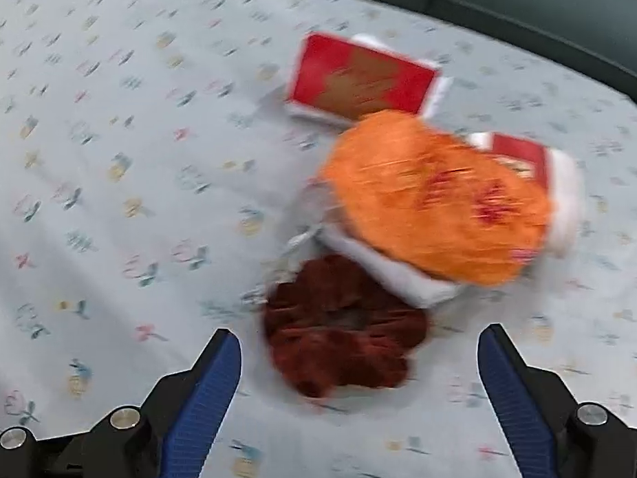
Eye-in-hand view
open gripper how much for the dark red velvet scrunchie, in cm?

8.1 centimetres

